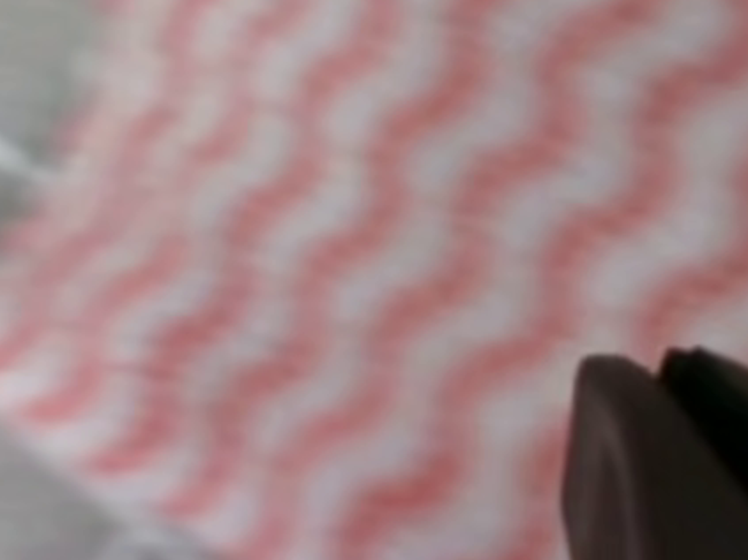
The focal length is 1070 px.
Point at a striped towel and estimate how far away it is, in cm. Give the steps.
Pixel: (450, 121)
Edge pixels: (104, 66), (694, 341)
Size in pixels = sqrt((694 - 104)^2 + (341 - 66)^2) = 651 px
Real size: about 10.4 cm
Depth = focal length * real size / size in pixels = 1070 * 10.4 / 651 = 17.1 cm
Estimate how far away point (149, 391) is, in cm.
19.1
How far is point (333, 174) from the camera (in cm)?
17.5
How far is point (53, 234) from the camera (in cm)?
19.3
